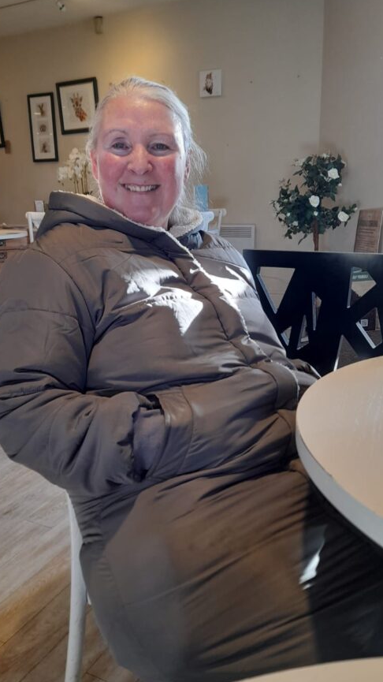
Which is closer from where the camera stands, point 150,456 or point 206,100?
point 150,456

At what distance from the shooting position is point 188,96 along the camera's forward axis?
4402 mm

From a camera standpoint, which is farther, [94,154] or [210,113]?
[210,113]

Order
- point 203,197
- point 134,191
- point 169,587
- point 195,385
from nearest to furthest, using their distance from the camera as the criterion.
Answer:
point 169,587, point 195,385, point 134,191, point 203,197

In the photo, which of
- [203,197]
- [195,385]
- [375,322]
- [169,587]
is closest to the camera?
[169,587]

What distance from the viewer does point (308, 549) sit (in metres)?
0.76

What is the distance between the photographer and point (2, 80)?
5.08 meters

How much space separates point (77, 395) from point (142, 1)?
447cm

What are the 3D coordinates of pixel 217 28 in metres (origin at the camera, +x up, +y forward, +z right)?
(2.57, 4.15, 0.21)

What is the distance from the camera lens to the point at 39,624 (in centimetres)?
125

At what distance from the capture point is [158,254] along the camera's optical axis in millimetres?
1097

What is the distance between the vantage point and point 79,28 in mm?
4614

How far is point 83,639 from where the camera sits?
101 cm

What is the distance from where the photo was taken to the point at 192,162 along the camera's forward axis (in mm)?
1389

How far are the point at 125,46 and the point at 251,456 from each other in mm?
4649

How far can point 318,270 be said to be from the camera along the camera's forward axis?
1479 millimetres

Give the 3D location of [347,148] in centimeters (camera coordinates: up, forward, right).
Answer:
(140, 371, 113)

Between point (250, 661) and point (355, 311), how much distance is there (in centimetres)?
99

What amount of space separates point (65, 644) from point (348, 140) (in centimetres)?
360

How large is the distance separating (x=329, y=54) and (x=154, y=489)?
3984 mm

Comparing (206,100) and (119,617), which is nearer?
(119,617)

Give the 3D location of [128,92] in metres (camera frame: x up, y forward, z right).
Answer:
(0.57, 1.16, -0.15)

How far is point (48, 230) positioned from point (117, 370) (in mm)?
341
